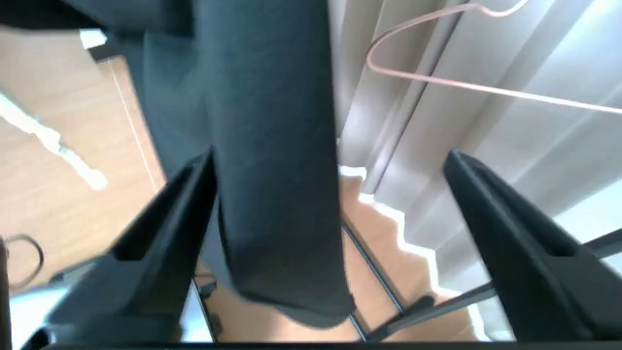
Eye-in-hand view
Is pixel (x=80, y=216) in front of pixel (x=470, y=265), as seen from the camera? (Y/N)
N
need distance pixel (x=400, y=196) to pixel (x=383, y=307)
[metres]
Approx. 0.42 m
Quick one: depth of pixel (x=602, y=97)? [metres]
Approx. 0.53 m
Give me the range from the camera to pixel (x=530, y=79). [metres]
Approx. 0.58 m
